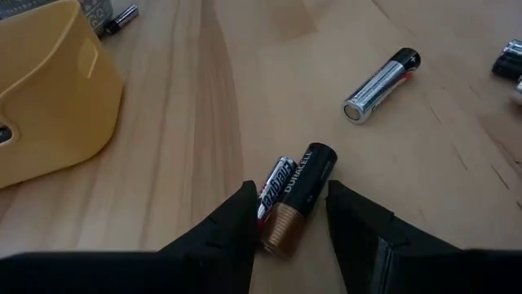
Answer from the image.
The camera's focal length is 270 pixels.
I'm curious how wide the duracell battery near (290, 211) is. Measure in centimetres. ~1.3 centimeters
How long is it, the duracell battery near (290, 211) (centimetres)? ~4.8 centimeters
